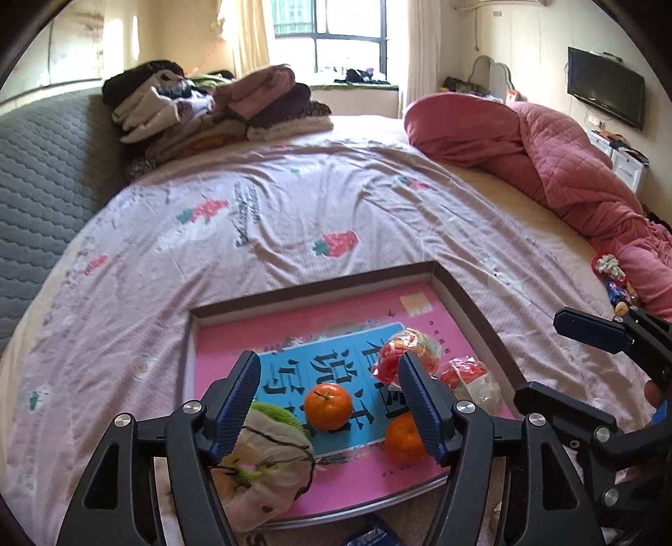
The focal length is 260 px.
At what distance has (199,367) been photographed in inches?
9.39

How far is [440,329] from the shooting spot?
263mm

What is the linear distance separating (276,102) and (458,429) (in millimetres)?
1165

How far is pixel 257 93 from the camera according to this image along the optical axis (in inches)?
32.16

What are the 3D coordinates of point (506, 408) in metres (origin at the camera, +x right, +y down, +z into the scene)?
(0.165, 0.114, 0.184)

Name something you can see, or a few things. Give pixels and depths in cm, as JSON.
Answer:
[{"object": "strawberry-print sheet", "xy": [294, 202], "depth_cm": 47.4}, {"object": "shallow brown box", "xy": [319, 290], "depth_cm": 29.2}, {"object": "rolled pink quilt", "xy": [525, 143], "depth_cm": 51.9}]

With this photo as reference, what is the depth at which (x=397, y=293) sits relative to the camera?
11.94 inches

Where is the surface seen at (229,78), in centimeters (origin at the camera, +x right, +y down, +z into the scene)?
(-94.0, -193.3, 166.3)

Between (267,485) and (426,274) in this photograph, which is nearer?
(267,485)

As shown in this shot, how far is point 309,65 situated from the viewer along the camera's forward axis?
7.438ft

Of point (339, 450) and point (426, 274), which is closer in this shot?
point (339, 450)

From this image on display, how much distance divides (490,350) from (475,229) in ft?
0.86

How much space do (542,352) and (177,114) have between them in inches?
51.44

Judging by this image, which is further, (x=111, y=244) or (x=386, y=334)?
(x=111, y=244)

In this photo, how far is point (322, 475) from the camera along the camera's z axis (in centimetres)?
16.5

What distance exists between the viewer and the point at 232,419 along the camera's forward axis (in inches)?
3.11

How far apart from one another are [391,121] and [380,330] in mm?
1397

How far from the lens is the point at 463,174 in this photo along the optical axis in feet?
1.99
